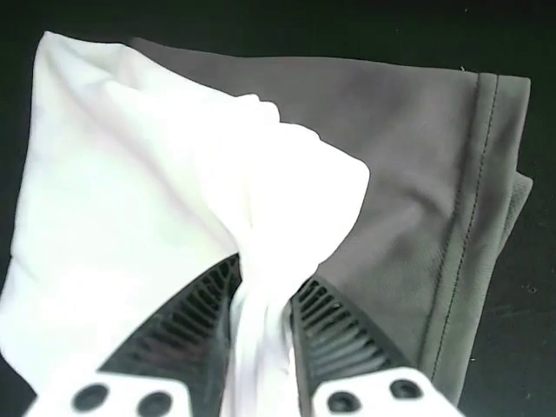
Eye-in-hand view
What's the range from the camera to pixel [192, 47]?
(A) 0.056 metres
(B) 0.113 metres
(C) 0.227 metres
C
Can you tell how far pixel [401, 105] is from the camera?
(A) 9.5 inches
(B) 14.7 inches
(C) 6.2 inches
A
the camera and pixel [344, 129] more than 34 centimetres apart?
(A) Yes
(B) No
B
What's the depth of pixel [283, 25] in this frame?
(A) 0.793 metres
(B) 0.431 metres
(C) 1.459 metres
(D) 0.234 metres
D
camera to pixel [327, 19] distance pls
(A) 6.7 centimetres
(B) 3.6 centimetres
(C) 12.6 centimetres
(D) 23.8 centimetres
D
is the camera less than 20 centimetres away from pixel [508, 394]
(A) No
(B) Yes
A
